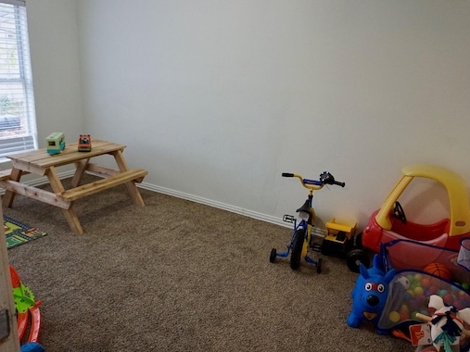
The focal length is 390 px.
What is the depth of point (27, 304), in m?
1.880
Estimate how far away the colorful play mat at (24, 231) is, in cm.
282.9
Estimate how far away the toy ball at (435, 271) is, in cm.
226.6
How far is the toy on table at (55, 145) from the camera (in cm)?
308.4
